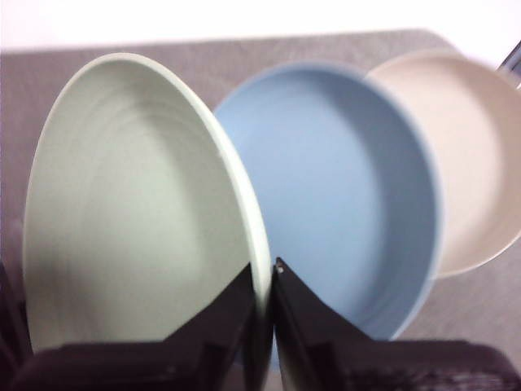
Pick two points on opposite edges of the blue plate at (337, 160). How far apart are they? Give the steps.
Real size ≈ 17.0 cm
Opposite edges: (295, 65), (400, 330)
Size in pixels = sqrt((400 - 295)^2 + (330 - 65)^2) = 285 px
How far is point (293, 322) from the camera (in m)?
0.09
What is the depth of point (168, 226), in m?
0.17
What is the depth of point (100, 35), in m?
0.47
